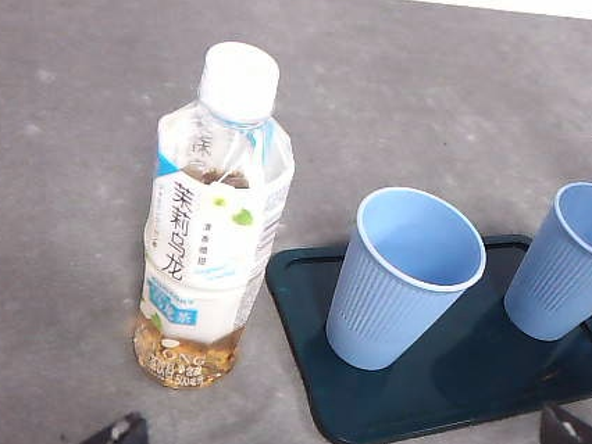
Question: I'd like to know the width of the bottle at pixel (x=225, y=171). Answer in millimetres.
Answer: The bottle at pixel (x=225, y=171): about 58 mm.

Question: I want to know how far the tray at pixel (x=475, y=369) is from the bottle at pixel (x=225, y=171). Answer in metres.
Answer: approx 0.267 m

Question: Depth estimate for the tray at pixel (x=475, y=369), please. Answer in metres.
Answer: Somewhere near 0.461 m.

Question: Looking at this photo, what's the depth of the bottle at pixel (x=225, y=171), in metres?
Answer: Maybe 0.267 m.

